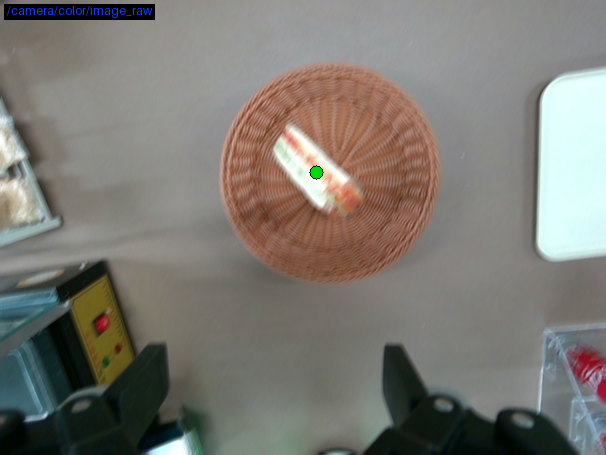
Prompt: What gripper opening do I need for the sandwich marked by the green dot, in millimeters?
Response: 49 millimetres

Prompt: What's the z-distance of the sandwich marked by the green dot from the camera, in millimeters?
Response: 439 millimetres

